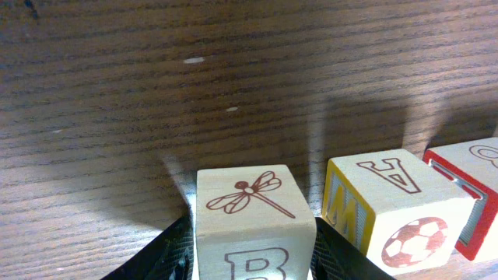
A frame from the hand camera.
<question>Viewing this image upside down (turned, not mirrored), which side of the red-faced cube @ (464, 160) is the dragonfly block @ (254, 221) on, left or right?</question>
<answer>Right.</answer>
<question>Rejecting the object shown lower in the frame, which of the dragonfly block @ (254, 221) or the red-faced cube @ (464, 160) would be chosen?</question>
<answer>The red-faced cube.</answer>
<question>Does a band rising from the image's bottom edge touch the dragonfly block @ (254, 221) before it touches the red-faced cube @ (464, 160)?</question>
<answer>Yes.</answer>
